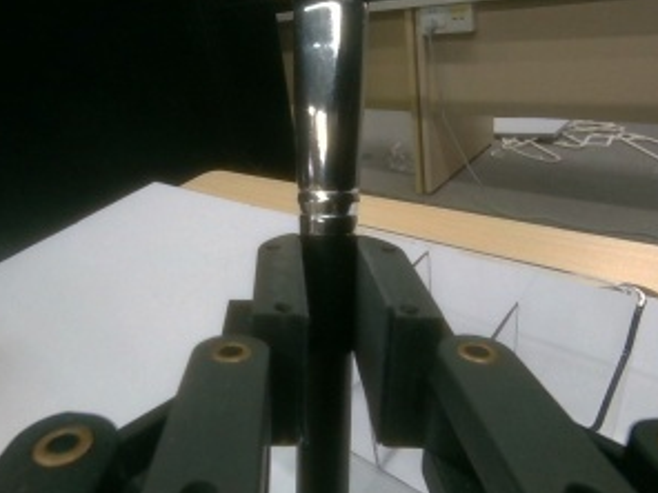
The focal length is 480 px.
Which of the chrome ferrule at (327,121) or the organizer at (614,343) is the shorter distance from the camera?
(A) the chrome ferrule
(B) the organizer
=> A
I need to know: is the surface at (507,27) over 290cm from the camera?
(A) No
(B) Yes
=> A
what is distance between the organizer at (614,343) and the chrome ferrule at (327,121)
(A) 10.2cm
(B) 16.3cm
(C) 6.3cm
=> B
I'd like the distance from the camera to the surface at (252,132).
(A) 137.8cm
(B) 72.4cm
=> A
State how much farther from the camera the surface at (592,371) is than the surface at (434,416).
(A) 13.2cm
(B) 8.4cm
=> A
